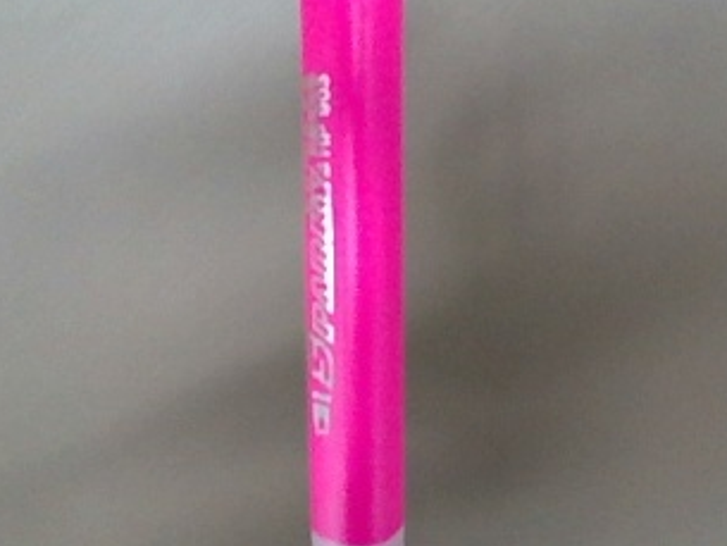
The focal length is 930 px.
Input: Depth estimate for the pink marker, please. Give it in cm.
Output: Close to 13.9 centimetres.
